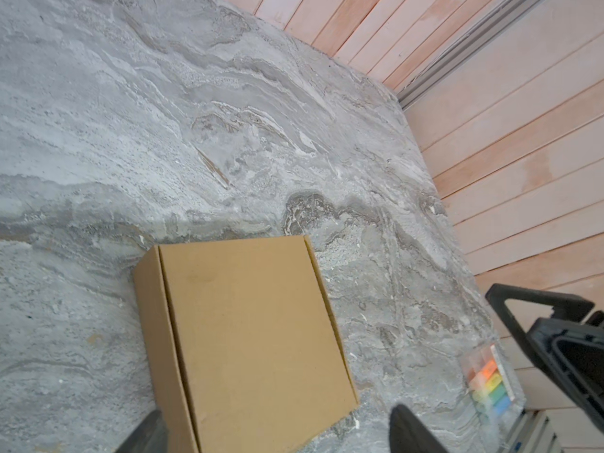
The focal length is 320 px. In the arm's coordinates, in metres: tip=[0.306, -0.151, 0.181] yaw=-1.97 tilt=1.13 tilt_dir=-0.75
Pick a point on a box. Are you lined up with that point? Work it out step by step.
Box: pixel (251, 354)
Spot straight below the gripper: (126, 436)
Offset right in the image ≈ 0.055 m
Offset up in the image ≈ 0.045 m
Image right, in the arm's axes = (cos(yaw), sin(yaw)) = (cos(-1.97), sin(-1.97)) = (-0.389, -0.921)
Image up, in the arm's axes = (-sin(yaw), cos(yaw)) = (0.921, -0.389)
Move = offset right × image right + offset up × image up = 0.055 × (-0.389, -0.921) + 0.045 × (0.921, -0.389) = (0.020, -0.068) m
New position = tip + move = (0.306, -0.151) + (0.020, -0.068) = (0.326, -0.219) m
Length of the move = √(0.020² + (-0.068)²) = 0.071 m
Lined up (within 0.02 m)? 0.071 ≥ 0.02, so no
